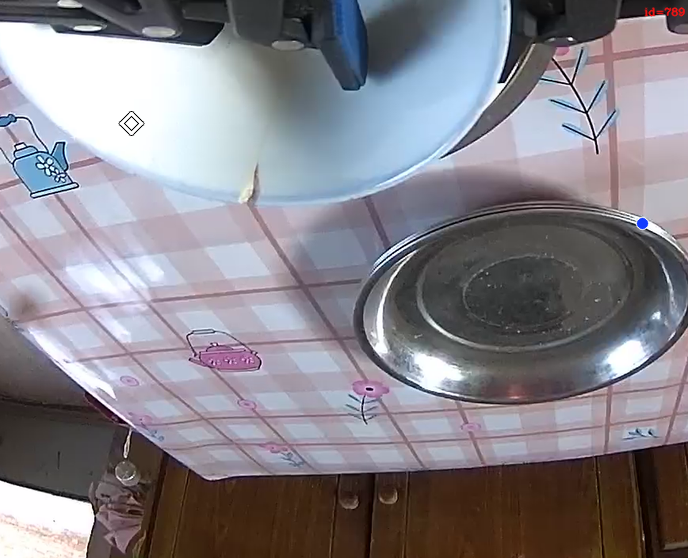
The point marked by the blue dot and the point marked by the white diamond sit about 23.3 cm from each other.
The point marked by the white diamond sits 15.8 cm from the camera.
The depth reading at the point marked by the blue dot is 26.3 cm.
